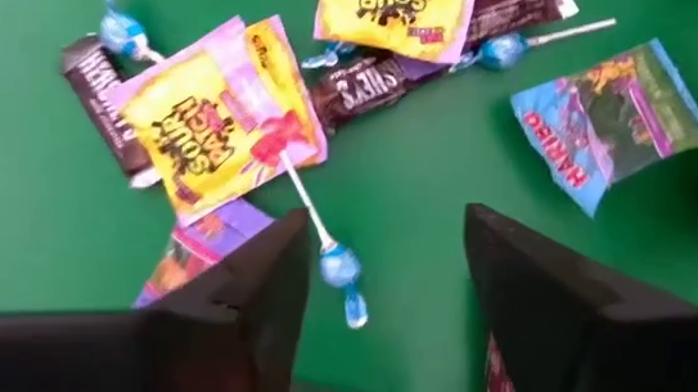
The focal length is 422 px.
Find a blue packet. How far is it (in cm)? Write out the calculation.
Position in the image: (604, 122)
Edges: (544, 160), (682, 78)
Span in pixels = sqrt((682 - 544)**2 + (160 - 78)**2) = 161 px
Physical span ~ 7.7 cm
Depth = focal length * physical span / span in pixels = 422 * 7.7 / 161 = 20.2 cm
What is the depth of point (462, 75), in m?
0.23
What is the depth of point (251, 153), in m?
0.21
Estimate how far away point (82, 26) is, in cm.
23.3
